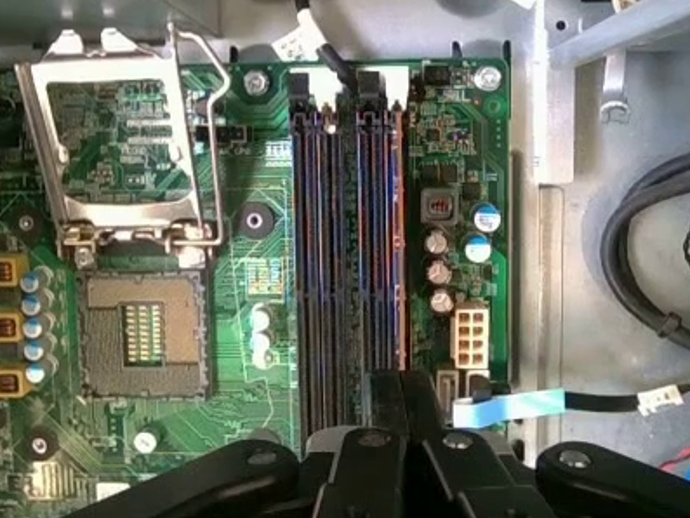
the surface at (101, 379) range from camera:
9.0 in
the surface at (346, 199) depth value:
8.3 in
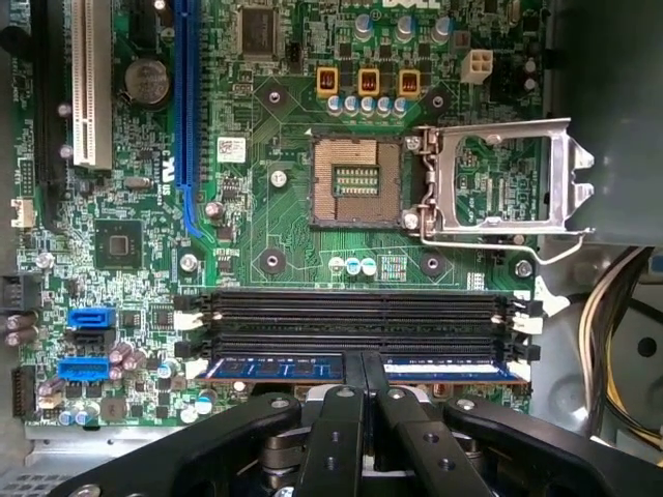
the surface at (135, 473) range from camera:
3.1 in
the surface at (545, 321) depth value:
8.0 in
